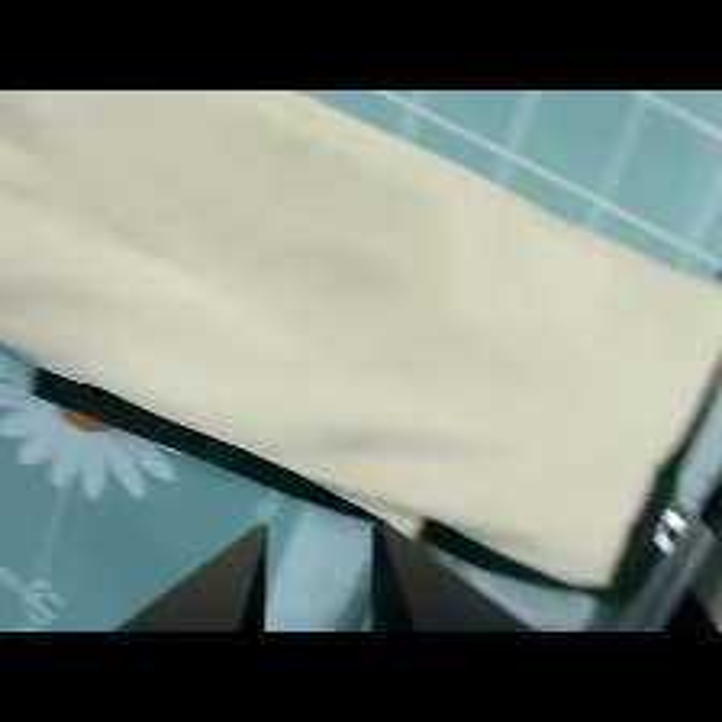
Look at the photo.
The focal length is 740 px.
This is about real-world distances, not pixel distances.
Q: How far do you reckon the point at [423, 294] is from the point at [82, 372]? Reply in plain English.
A: Straight-line distance, the point at [423, 294] to the point at [82, 372]: 0.205 m.
Q: how far is the point at [301, 269] from the point at [265, 317] in real life
Reply in plain English.
A: distance from the point at [265, 317] to the point at [301, 269] is roughly 0.035 m
Q: Depth to the point at [485, 185], please. Reply in plain English.
A: The camera's distance to the point at [485, 185] comes out to 0.412 m.
